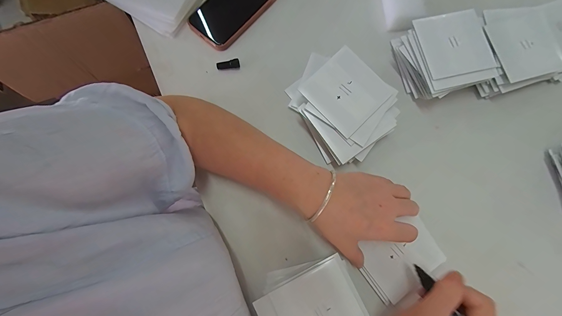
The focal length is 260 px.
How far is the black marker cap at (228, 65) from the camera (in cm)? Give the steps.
Edge pixels: (216, 65), (239, 63)
Physical size ≈ 3.6 cm
Size in pixels = sqrt((239 - 216)^2 + (65 - 63)^2) = 23 px
Distance = focal length * physical size / size in pixels = 260 * 3.6 / 23 = 40.7 cm
